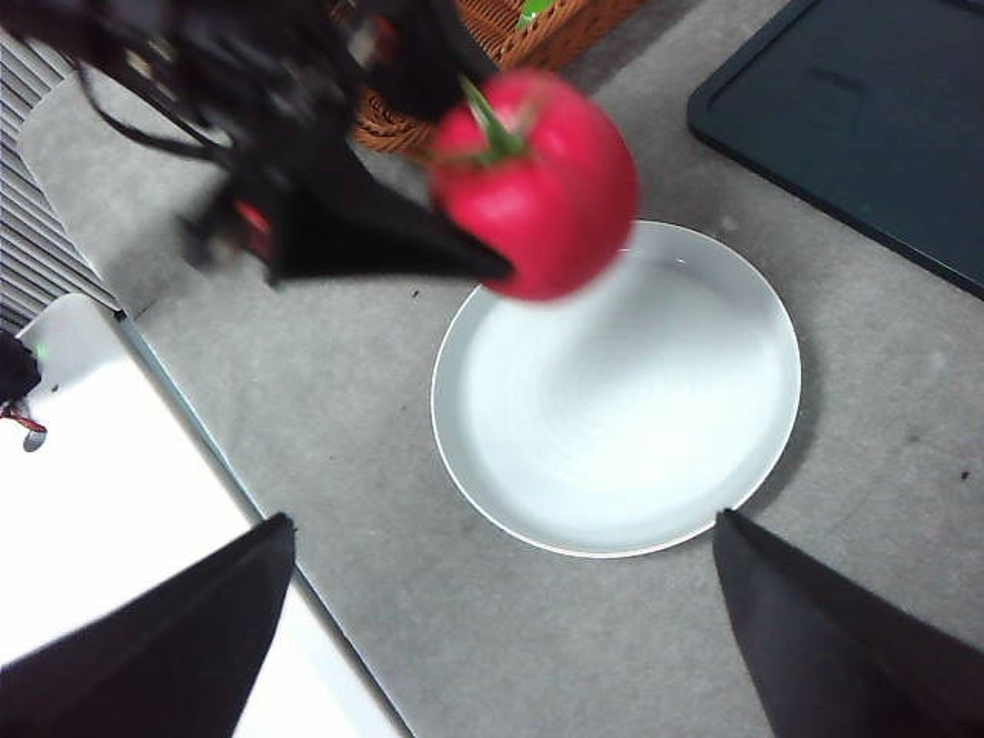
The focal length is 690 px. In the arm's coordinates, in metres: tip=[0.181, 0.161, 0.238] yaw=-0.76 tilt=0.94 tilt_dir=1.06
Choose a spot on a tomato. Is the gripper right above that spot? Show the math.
Tomato: pixel (538, 183)
Going straight down, the gripper lands at: (663, 678)
Error right in the picture ≈ -0.004 m
Error up in the picture ≈ 0.125 m
Picture right, in the arm's axes = (cos(yaw), sin(yaw)) = (cos(-0.76), sin(-0.76)) = (0.725, -0.689)
Picture up, in the arm's axes = (-sin(yaw), cos(yaw)) = (0.689, 0.725)
Move = error right * picture right + error up * picture up = -0.004 * (0.725, -0.689) + 0.125 * (0.689, 0.725) = (0.083, 0.093) m
New position = tip + move = (0.181, 0.161) + (0.083, 0.093) = (0.264, 0.254) m
Length of the move = sqrt(0.083^2 + 0.093^2) = 0.125 m
Lined up (within 0.02 m)? 0.125 >= 0.02, so no
